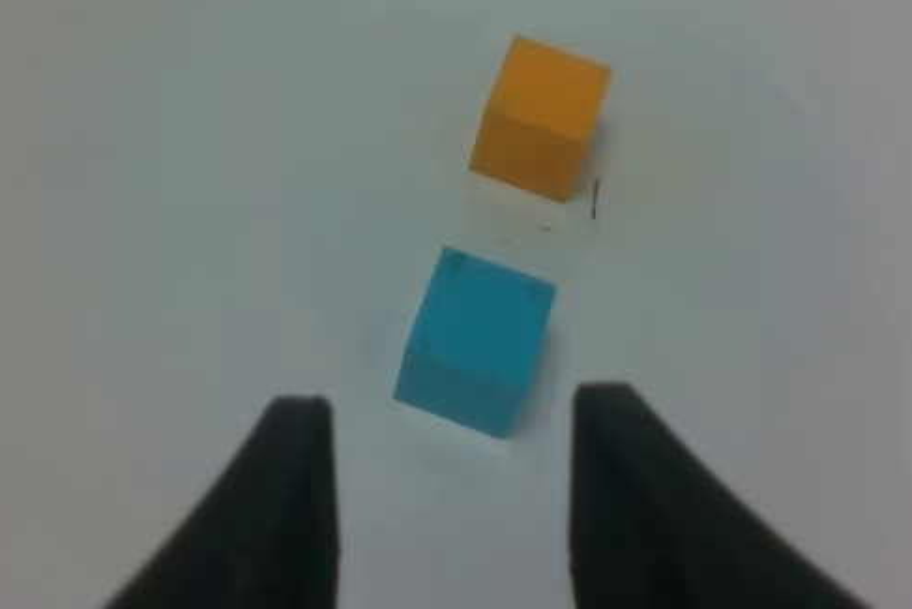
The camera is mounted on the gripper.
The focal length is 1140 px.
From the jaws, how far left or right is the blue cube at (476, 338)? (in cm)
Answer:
right: 3 cm
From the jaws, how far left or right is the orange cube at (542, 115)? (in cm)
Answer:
right: 6 cm
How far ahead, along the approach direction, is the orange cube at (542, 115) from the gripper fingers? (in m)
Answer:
approximately 0.29 m
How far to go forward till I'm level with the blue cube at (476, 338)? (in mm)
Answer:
approximately 211 mm
